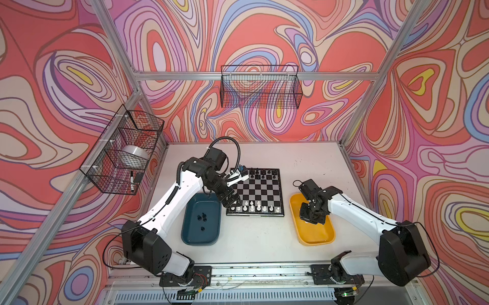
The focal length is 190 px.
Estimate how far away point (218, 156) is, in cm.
63.0
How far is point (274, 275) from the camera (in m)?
0.766
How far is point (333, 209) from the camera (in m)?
0.593
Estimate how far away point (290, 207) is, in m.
0.883
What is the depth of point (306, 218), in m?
0.769
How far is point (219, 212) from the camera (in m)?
0.863
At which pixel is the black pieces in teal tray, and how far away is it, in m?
(204, 217), 0.892 m
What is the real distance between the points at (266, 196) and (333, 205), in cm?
42.2
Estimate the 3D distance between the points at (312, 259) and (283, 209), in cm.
24.5
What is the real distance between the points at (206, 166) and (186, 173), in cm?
5.9
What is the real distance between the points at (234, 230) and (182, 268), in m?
0.311
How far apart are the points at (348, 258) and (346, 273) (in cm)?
5.9
